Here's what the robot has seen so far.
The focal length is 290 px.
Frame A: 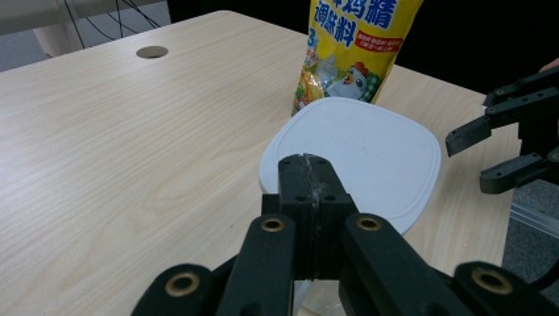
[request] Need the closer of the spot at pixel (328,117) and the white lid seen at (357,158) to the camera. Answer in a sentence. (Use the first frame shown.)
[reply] The white lid seen at (357,158) is closer.
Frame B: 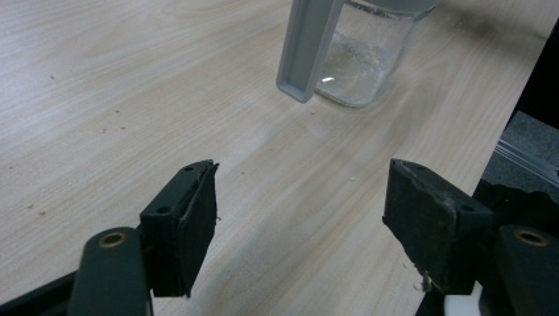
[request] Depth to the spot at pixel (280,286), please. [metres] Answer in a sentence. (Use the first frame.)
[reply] Its depth is about 0.05 meters.
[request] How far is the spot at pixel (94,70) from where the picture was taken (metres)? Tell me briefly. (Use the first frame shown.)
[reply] Somewhere near 0.40 meters.
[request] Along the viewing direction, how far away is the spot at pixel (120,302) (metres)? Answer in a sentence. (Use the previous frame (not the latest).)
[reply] Its depth is about 0.18 meters.
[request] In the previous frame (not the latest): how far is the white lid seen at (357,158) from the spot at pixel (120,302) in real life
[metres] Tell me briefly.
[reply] Approximately 0.17 meters.
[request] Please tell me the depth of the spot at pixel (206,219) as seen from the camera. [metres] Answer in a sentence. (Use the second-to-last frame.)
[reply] It's about 0.23 meters away.
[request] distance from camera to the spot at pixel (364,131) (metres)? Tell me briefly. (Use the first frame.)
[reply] Roughly 0.15 meters.
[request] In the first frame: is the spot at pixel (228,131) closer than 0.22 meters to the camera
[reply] no
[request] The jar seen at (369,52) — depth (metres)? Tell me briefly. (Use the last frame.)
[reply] 0.16 meters.
